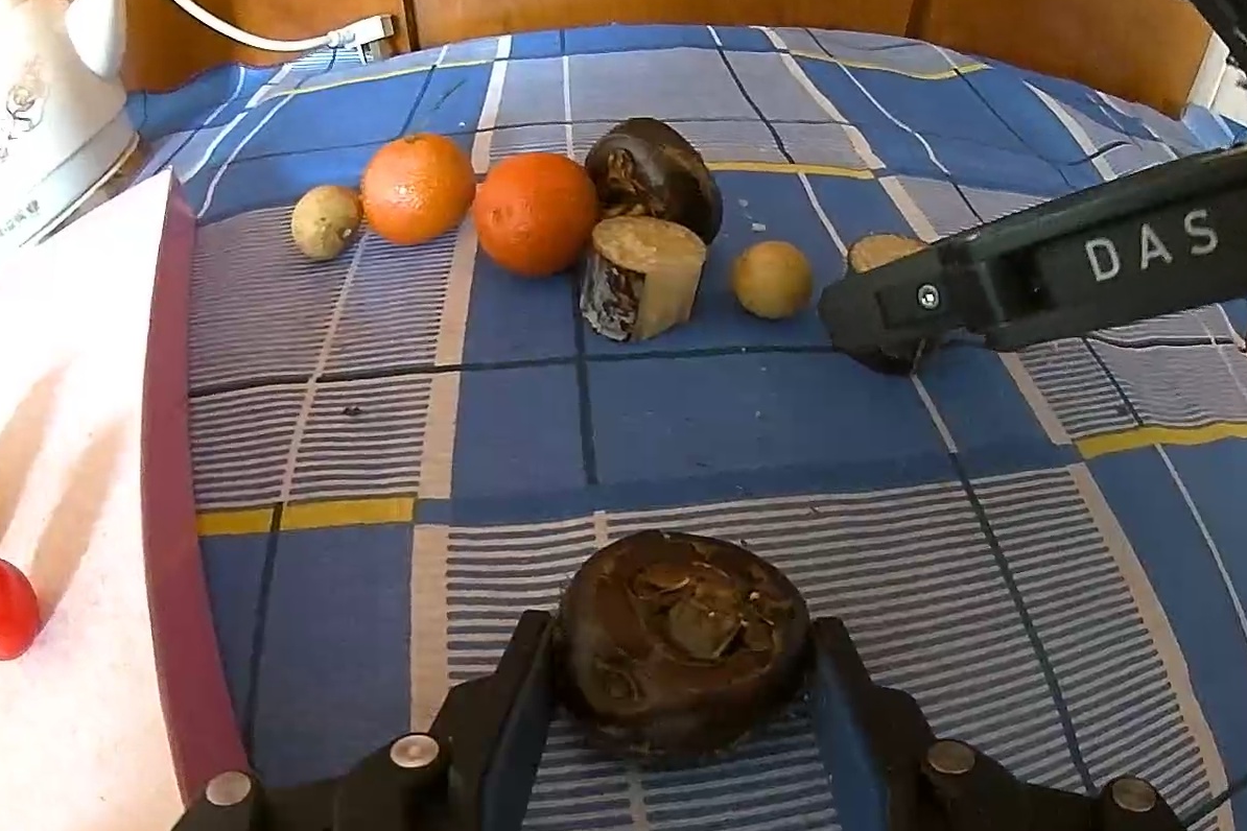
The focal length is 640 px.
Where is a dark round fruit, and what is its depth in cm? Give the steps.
Location: (679, 637)
Endpoints: (554, 627), (802, 668)
Apparent span = √((802 − 554)² + (668 − 627)²) = 251 px
True span ≈ 4.3 cm
Depth = focal length × true span ÷ apparent span = 640 × 4.3 ÷ 251 = 11.0 cm
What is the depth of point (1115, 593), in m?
0.135
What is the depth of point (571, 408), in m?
0.162
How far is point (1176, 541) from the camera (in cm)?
14.5
